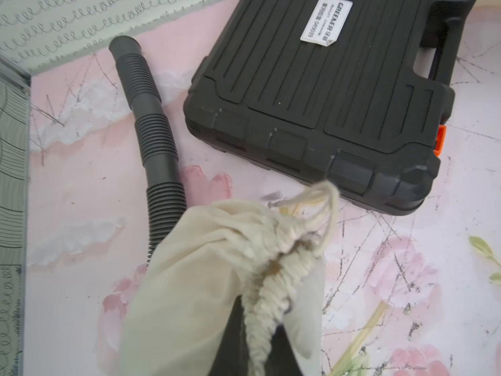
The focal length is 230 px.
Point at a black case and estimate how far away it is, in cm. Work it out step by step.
Pixel: (333, 113)
Endpoints: (213, 47), (452, 102)
Span in the image = √((452 − 213)² + (102 − 47)²) = 245 px
True span ≈ 26.9 cm
Depth = focal length × true span / span in the image = 230 × 26.9 / 245 = 25.3 cm
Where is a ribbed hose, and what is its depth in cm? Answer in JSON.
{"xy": [165, 193], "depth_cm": 27.0}
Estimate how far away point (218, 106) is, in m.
0.25
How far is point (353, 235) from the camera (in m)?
0.27
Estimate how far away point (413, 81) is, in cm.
22.9
